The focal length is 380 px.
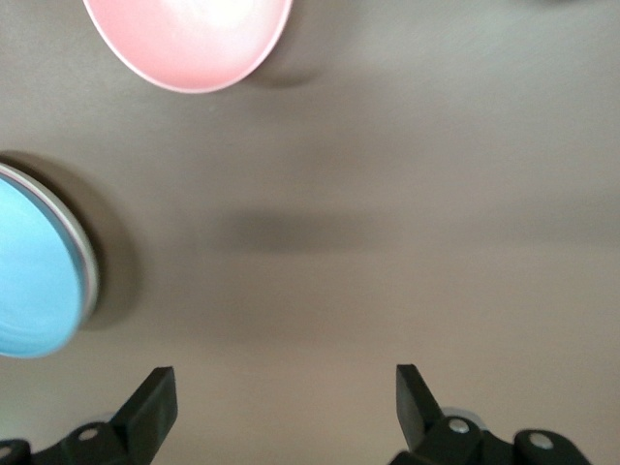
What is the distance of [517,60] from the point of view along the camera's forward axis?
0.253 meters

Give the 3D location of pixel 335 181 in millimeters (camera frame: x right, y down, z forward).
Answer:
(19, -43, 309)

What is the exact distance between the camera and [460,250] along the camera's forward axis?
0.313 meters

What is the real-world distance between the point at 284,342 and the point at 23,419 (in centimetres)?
41.6

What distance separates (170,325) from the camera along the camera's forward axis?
1.328ft

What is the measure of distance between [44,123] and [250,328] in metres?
0.271

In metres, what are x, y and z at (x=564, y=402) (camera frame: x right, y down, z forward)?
(0.240, 0.161, 0.354)

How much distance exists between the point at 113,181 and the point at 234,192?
119mm

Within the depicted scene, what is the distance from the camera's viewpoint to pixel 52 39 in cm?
30.4

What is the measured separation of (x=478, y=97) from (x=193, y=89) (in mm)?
199

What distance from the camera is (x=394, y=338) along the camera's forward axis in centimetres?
35.9

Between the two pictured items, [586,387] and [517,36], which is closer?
[517,36]

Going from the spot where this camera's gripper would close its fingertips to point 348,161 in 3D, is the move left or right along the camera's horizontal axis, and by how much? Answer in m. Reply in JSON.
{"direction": "right", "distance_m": 0.040}

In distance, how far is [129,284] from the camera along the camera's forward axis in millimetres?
391

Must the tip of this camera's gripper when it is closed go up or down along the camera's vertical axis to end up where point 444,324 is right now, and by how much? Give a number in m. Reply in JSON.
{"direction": "down", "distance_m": 0.023}

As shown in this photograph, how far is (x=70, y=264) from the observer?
0.357 m

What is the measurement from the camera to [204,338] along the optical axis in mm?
403

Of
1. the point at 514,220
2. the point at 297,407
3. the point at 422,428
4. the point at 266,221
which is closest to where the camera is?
the point at 422,428

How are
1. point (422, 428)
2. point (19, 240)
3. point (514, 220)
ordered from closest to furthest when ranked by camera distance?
point (422, 428) → point (514, 220) → point (19, 240)

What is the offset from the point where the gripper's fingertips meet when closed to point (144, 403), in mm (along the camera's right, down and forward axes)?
(-44, -5, -43)

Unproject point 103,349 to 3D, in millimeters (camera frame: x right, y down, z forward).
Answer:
(-246, 135, 437)

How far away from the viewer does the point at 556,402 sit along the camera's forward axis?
0.356 m

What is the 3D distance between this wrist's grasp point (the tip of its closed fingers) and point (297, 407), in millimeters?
287

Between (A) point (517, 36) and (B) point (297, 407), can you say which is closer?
(A) point (517, 36)

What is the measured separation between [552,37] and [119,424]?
12.42 inches

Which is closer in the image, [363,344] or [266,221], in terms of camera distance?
[266,221]

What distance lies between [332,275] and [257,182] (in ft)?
0.353
